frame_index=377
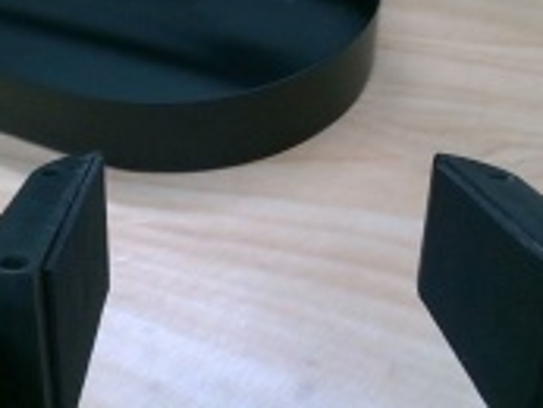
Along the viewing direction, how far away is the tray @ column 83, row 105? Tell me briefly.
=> The depth is 8.3 inches.
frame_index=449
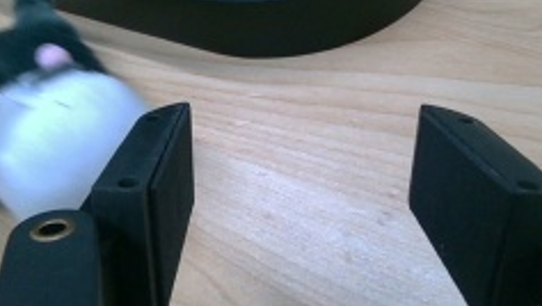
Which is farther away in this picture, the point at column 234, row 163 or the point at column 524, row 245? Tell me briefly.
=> The point at column 234, row 163 is more distant.
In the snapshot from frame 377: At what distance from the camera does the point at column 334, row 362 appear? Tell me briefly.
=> It's 7.0 inches away.
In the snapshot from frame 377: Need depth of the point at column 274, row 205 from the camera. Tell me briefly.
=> Depth: 8.5 inches.
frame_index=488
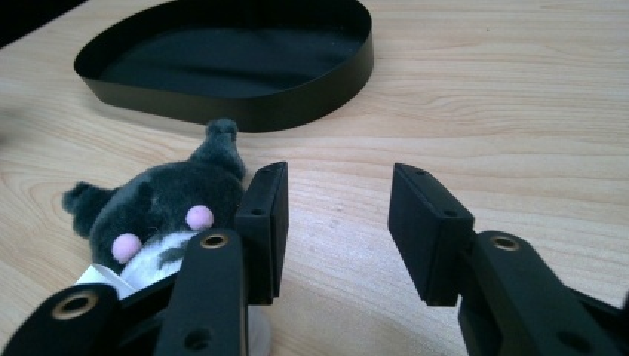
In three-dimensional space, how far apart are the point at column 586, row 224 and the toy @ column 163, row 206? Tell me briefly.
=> Estimated: 7.1 inches.
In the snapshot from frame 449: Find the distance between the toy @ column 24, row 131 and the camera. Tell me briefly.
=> Roughly 5.8 inches from the viewpoint.
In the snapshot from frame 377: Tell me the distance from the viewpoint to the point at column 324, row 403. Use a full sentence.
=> The camera is 6.7 inches from the point at column 324, row 403.
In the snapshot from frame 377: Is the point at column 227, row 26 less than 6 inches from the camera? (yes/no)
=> No.
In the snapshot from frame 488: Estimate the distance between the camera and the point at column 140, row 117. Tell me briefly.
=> Roughly 10.7 inches from the viewpoint.
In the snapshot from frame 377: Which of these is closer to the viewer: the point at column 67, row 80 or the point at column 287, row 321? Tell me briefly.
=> The point at column 287, row 321 is the nearer one.
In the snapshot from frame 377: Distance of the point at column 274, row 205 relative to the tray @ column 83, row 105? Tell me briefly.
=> Just about 2.7 inches.
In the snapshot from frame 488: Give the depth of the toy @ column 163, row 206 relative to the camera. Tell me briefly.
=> Roughly 5.2 inches from the viewpoint.
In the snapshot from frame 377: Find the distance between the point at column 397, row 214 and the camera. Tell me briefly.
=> The point at column 397, row 214 sits about 8.4 inches away.
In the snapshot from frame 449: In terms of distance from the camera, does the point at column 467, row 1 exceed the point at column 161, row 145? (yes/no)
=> Yes.
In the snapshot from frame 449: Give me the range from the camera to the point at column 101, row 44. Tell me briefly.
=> It's about 9.6 inches away.
